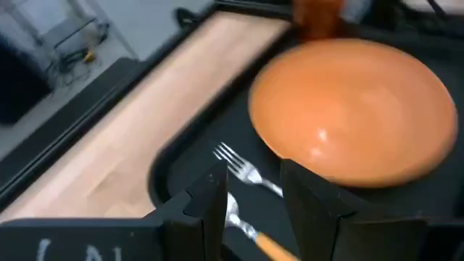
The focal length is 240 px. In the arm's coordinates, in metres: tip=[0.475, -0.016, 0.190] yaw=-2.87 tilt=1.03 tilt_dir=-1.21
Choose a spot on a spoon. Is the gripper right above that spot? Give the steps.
Spoon: at (233, 209)
Going straight down, the gripper lands at: (269, 257)
Error right in the picture ≈ -0.040 m
Error up in the picture ≈ 0.056 m
Picture right, in the arm's axes = (cos(yaw), sin(yaw)) = (cos(-2.87), sin(-2.87)) = (-0.963, -0.268)
Picture up, in the arm's axes = (-sin(yaw), cos(yaw)) = (0.268, -0.963)
Move = error right × picture right + error up × picture up = -0.040 × (-0.963, -0.268) + 0.056 × (0.268, -0.963) = (0.054, -0.043) m
New position = tip + move = (0.475, -0.016) + (0.054, -0.043) = (0.529, -0.059) m
Distance to move = √(0.054² + (-0.043)²) = 0.069 m
Lined up (within 0.02 m)? 0.069 ≥ 0.02, so no
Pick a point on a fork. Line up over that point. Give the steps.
Fork: at (235, 166)
Going straight down, the gripper lands at: (269, 257)
Error right in the picture ≈ -0.037 m
Error up in the picture ≈ 0.117 m
Picture right, in the arm's axes = (cos(yaw), sin(yaw)) = (cos(-2.87), sin(-2.87)) = (-0.963, -0.268)
Picture up, in the arm's axes = (-sin(yaw), cos(yaw)) = (0.268, -0.963)
Move = error right × picture right + error up × picture up = -0.037 × (-0.963, -0.268) + 0.117 × (0.268, -0.963) = (0.067, -0.103) m
New position = tip + move = (0.475, -0.016) + (0.067, -0.103) = (0.542, -0.119) m
Distance to move = √(0.067² + (-0.103)²) = 0.123 m
Already lined up (within 0.02 m)? 0.123 ≥ 0.02, so no
